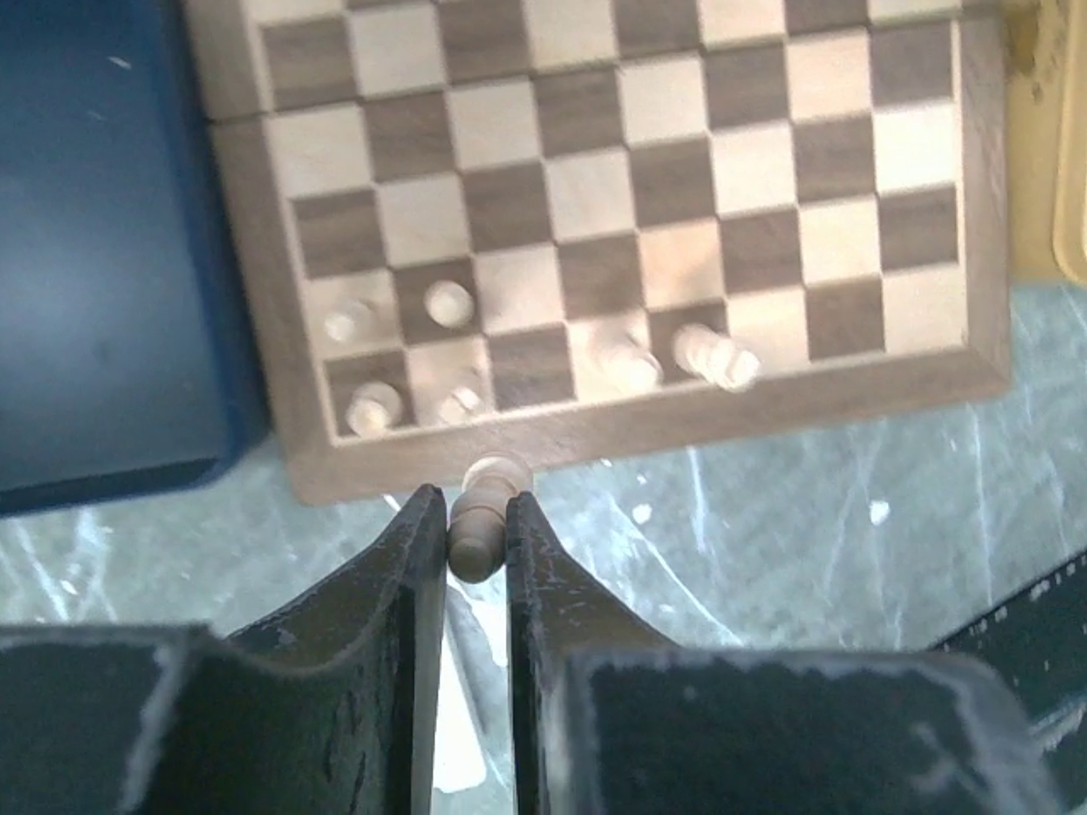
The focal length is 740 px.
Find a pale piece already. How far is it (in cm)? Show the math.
Position in the image: (376, 406)
Edge pixels: (352, 430), (394, 388)
Span in the image = sqrt((394 - 352)**2 + (430 - 388)**2) = 59 px
True span ~ 2.2 cm
Distance = focal length * true span / span in the image = 740 * 2.2 / 59 = 27.6 cm
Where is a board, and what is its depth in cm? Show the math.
Position in the image: (654, 165)
Edge pixels: (239, 252), (1005, 234)
Span in the image = sqrt((1005 - 239)**2 + (252 - 234)**2) = 766 px
True span ~ 28.8 cm
Distance = focal length * true span / span in the image = 740 * 28.8 / 766 = 27.8 cm
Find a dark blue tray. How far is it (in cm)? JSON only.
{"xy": [24, 369], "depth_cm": 29.2}
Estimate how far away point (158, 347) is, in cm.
29.2
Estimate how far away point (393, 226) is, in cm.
26.6
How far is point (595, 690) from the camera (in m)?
0.033
